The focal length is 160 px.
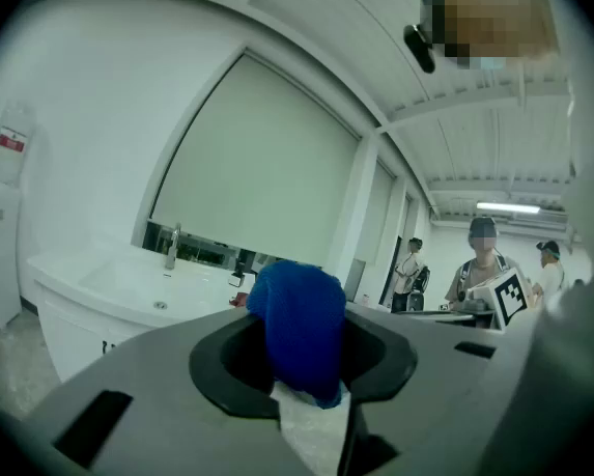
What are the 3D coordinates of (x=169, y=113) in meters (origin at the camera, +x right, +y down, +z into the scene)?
(-0.744, -0.708, 0.594)

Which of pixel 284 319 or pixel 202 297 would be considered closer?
pixel 284 319

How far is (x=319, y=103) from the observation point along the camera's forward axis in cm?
123.8

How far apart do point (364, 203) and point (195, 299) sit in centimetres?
163.9

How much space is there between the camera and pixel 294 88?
110.5 centimetres

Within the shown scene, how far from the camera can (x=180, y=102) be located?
1.992 ft

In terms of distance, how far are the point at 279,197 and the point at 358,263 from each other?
1513mm

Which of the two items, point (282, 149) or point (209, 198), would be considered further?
point (282, 149)

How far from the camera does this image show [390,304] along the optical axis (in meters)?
2.234

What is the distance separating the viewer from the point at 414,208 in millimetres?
2391

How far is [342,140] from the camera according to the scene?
1473 millimetres

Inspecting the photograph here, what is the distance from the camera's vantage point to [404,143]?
1626 millimetres

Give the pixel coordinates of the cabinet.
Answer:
(78,322)

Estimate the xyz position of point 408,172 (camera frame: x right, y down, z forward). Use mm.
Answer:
(1726, -985, 1982)

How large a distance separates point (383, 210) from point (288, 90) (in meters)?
1.856

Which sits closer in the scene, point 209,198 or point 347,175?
point 209,198

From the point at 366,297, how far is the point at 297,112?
234.6 centimetres

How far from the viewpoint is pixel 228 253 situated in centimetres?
152.8
